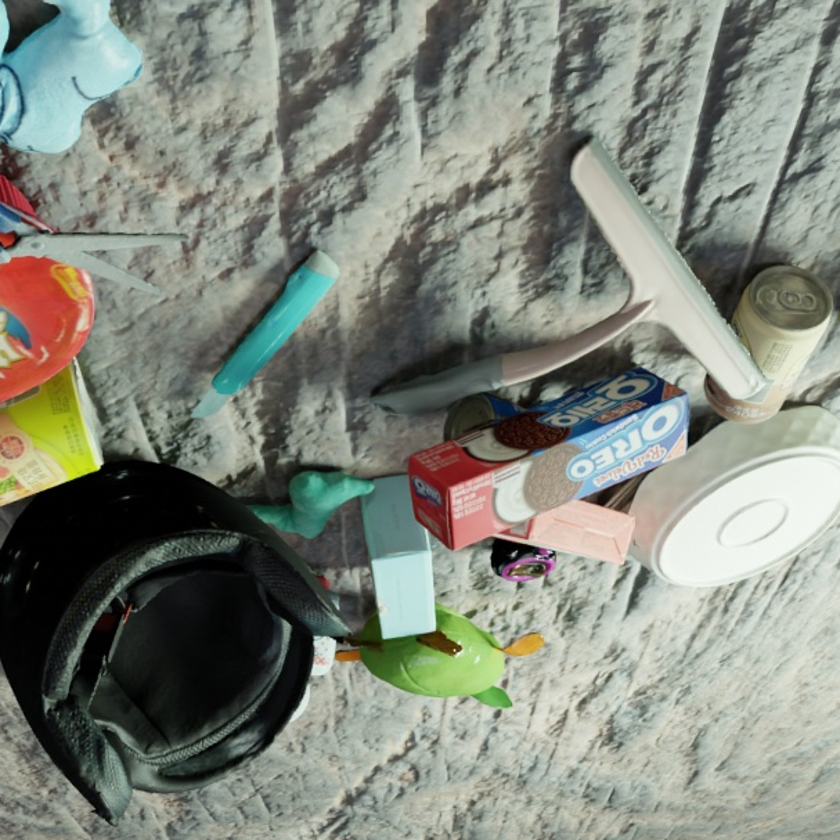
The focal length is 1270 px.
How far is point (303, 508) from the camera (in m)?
1.021
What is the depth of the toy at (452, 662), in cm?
127.0
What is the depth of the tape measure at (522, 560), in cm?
116.0
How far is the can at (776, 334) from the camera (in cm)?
88.8
